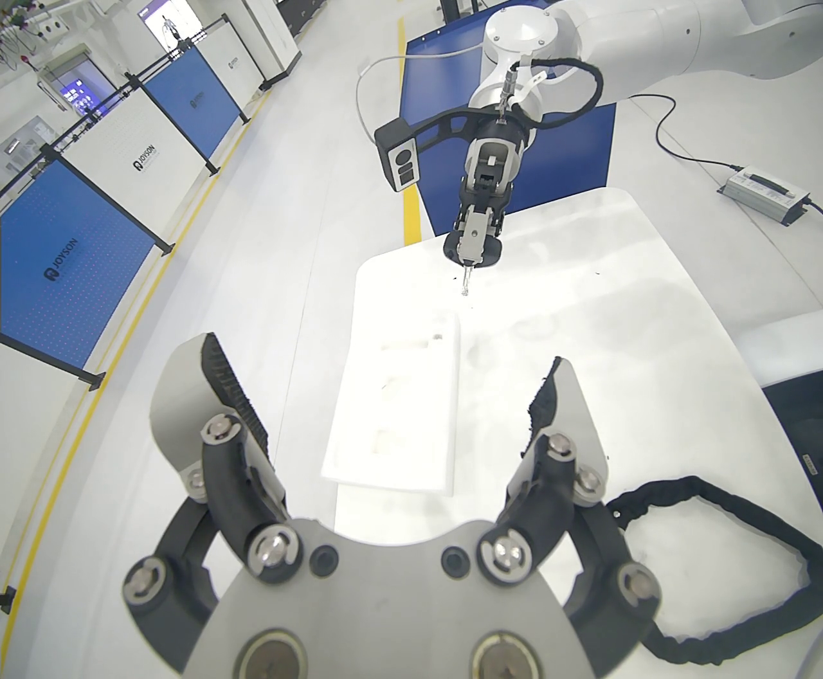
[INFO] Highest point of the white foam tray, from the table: 43 millimetres.
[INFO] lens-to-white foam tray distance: 481 millimetres.
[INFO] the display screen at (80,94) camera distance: 2814 millimetres.
